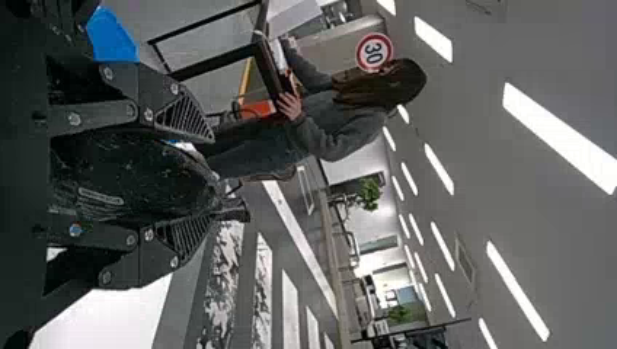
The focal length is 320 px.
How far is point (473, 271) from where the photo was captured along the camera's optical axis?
546.5cm

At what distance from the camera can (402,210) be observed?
363.88 inches

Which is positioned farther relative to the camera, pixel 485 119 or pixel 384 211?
pixel 384 211

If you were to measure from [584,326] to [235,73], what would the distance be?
4.575 meters

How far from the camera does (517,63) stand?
2.733m

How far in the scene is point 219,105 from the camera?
10.656 feet

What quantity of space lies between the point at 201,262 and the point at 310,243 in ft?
12.796

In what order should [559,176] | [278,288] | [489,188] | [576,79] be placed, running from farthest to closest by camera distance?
[489,188] → [278,288] → [559,176] → [576,79]

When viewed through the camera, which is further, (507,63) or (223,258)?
(507,63)

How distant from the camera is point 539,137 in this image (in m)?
2.715

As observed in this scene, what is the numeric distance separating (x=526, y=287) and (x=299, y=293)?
2.746 metres

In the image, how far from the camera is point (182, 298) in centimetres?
183.7

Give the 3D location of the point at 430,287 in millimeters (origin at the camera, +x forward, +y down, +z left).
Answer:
(8697, 3164, -3221)

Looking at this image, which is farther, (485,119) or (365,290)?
(365,290)

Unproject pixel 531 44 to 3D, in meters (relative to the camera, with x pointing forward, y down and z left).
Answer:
(2.486, -1.024, -1.734)

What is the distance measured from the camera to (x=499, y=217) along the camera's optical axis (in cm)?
391.0

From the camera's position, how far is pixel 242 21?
4325 mm

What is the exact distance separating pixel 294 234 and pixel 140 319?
14.433ft

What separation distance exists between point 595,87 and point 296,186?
4711mm

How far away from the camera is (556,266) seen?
2.973m

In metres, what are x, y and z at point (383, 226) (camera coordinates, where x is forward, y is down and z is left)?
(9.623, 1.620, -2.130)

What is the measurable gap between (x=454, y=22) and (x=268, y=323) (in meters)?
3.929

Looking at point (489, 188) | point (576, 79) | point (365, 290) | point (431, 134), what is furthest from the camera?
point (365, 290)
